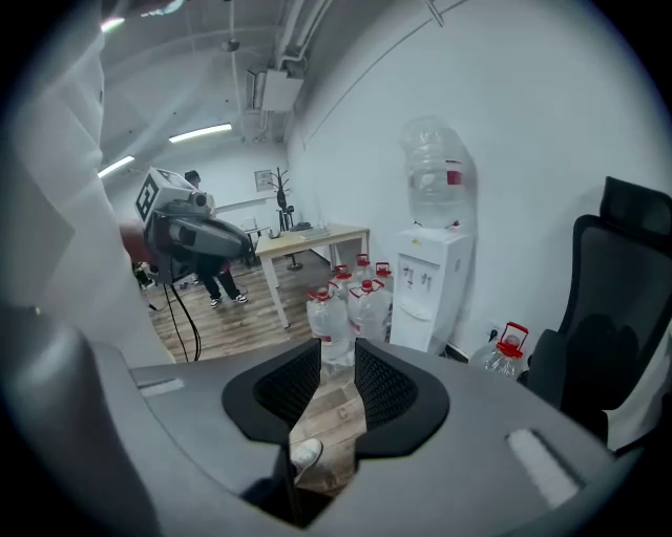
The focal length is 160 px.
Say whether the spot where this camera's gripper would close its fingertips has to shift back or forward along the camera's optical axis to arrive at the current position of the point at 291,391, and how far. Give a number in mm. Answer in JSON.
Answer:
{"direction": "back", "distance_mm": 34}

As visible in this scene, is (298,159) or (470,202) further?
(298,159)

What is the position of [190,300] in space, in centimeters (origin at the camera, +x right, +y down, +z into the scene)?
(-235.7, 57.8, 199.1)

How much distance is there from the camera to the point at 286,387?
0.227 feet

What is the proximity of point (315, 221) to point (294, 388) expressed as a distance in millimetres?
2904

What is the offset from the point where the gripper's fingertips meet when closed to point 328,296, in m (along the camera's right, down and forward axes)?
(-0.046, 0.146, 0.877)

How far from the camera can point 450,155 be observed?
1.595 ft

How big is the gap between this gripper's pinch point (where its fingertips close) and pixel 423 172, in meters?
0.750

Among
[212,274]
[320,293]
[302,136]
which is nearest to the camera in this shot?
[212,274]

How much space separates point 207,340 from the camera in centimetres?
124.2

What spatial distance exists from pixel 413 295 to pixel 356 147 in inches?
54.76

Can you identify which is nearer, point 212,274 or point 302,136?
point 212,274

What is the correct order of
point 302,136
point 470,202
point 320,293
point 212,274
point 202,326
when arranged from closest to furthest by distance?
point 212,274, point 470,202, point 320,293, point 202,326, point 302,136

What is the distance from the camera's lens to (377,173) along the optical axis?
1.166 metres

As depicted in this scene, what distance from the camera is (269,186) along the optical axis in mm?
3923

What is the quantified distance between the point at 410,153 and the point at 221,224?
2.528 feet

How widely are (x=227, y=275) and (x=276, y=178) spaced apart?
330.9 centimetres

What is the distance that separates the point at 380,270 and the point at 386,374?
1150 millimetres

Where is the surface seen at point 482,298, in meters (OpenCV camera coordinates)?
(0.783, 0.180, 0.662)

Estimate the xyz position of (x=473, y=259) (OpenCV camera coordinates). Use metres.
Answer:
(0.717, -0.028, 0.680)

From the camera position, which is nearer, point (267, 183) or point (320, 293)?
point (320, 293)

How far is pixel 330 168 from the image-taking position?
1864 millimetres

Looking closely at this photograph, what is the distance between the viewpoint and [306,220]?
3376 millimetres

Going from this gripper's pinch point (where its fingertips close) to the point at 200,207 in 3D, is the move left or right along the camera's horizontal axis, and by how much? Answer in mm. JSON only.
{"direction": "left", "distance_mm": 203}

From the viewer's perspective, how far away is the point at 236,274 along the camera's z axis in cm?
285.5

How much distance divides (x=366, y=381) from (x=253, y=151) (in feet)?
16.769

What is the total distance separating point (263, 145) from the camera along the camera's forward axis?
137.39 inches
